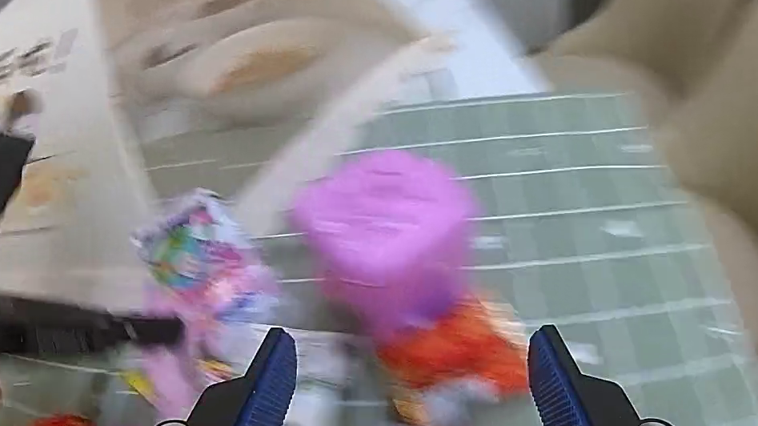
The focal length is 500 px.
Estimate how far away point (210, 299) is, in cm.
29.7
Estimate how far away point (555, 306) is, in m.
0.302
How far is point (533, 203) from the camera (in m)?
0.369
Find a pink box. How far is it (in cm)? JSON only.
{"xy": [386, 227], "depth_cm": 24.2}
